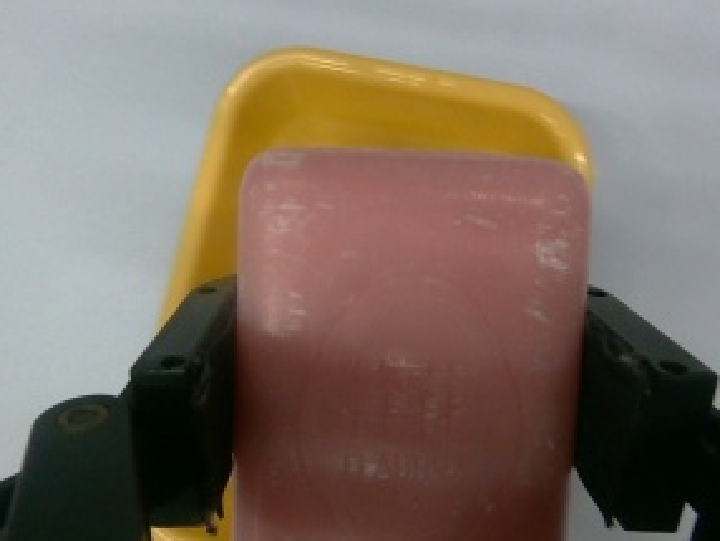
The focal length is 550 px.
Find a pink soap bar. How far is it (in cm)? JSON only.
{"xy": [411, 265], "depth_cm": 6.8}
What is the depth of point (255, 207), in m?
0.072
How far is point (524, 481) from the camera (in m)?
0.071
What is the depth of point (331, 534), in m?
0.072
